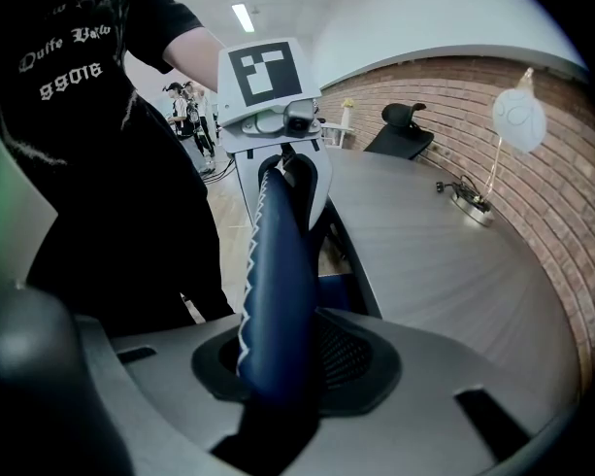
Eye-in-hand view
I'd like the distance from the camera to the spot at (232, 176). (in centimetres) Digits only.
206.8

I'd like the distance from the camera to the spot at (368, 191). (in centimetres) Digits only.
25.2

I'd like the distance from the camera to the spot at (337, 261). (in centimetres) Digits only.
103.0

I'd like the distance from the camera to the spot at (291, 142). (in centimetres) Digits only.
13.8

I'd like the distance from the camera to the spot at (361, 228). (in centimetres) Digits only.
17.8

